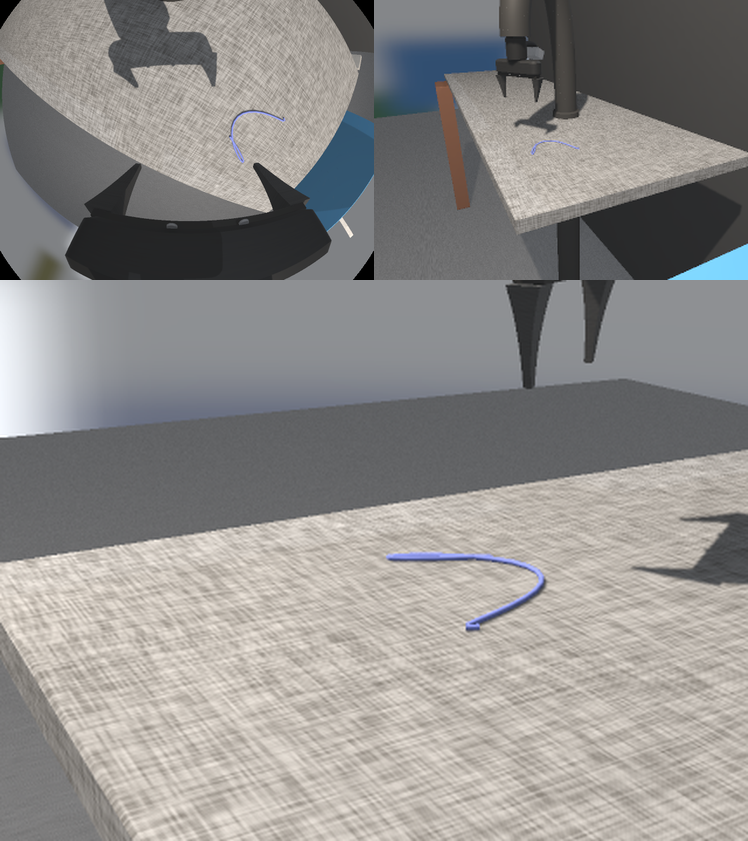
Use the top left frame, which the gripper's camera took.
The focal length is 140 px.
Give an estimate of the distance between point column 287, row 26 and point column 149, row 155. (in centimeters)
34.9 centimeters.
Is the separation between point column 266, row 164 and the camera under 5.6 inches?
No.
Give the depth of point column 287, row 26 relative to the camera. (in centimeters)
12.7 centimeters.
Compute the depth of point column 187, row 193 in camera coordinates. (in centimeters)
150.0 centimeters.
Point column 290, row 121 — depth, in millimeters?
202 millimeters.
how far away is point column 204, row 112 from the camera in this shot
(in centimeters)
20.2 centimeters.
